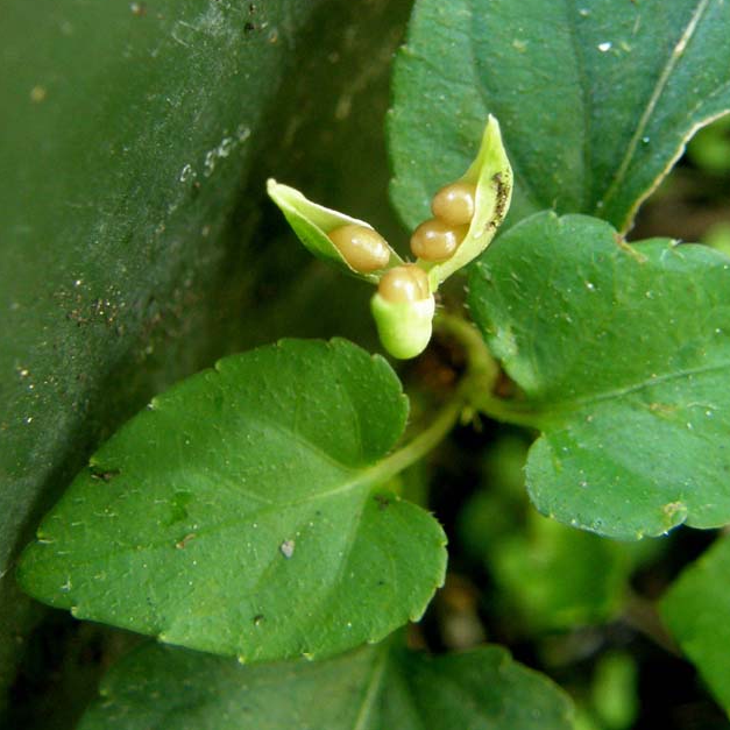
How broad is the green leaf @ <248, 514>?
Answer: 1.5 centimetres.
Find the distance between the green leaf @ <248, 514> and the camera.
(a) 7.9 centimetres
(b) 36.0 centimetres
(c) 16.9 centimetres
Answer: a
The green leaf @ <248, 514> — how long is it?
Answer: 2.3 centimetres.
